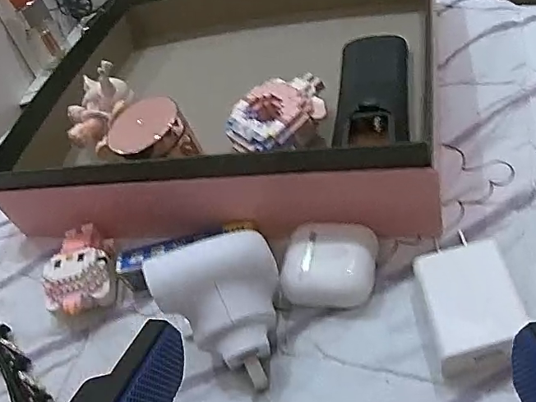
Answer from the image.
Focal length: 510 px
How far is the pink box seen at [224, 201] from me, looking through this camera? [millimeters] Depth: 247mm.
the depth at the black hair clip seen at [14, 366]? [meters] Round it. That's 0.22m.
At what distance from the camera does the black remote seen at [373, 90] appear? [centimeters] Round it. 30cm, roughly.
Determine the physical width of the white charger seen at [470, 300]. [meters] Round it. 0.04m or so.
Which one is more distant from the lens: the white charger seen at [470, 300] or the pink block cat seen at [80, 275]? The pink block cat is the farther one.
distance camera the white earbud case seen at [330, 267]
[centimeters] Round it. Depth: 22cm.
